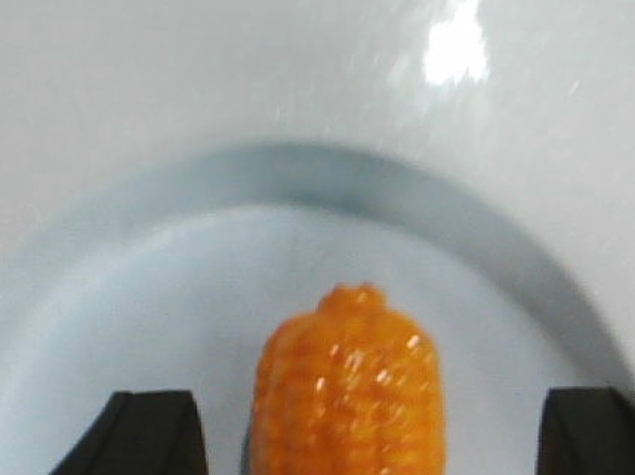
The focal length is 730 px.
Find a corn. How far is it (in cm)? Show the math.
Position in the image: (347, 437)
Opposite edges: (252, 454), (444, 454)
Size in the image = 444 − 252 = 192 px
Physical size ≈ 4.0 cm
Depth = focal length × physical size ÷ size in the image = 730 × 4.0 ÷ 192 = 15.2 cm
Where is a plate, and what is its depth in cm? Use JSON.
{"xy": [159, 286], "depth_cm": 19.0}
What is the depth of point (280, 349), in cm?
15.4
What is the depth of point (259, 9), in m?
0.209
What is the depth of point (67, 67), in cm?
20.3
